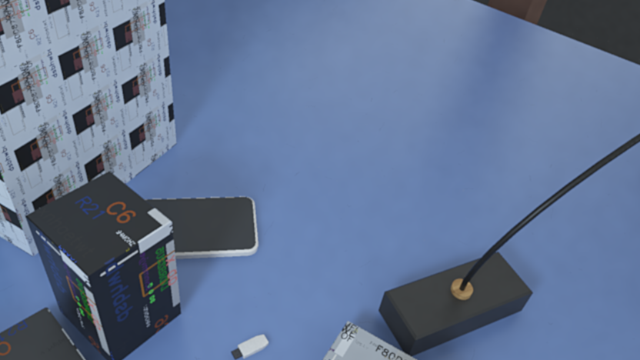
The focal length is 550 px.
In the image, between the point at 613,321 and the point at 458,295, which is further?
the point at 613,321

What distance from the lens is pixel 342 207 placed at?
1.933 feet

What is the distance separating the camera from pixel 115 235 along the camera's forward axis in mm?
378

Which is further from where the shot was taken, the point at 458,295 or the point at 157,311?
the point at 458,295

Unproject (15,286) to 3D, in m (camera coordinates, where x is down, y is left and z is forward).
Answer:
(0.091, 0.262, 0.477)

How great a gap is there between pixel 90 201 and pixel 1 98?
99 mm

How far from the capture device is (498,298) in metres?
0.48

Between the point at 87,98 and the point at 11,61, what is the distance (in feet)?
0.28

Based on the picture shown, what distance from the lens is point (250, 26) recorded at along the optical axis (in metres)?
0.84

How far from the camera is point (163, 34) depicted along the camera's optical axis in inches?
20.87

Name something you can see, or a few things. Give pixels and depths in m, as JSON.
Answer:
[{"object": "plug", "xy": [250, 347], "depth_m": 0.455}, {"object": "box", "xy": [109, 264], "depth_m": 0.364}]

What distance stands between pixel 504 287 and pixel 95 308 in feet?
1.11

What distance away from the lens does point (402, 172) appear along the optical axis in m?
0.64

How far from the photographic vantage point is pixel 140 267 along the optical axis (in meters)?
0.39

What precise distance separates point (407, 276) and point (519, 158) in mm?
254

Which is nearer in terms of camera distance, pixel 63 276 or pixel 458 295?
pixel 63 276

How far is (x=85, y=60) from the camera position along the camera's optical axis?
1.496ft

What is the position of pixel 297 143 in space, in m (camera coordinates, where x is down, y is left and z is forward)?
(-0.044, 0.027, 0.657)
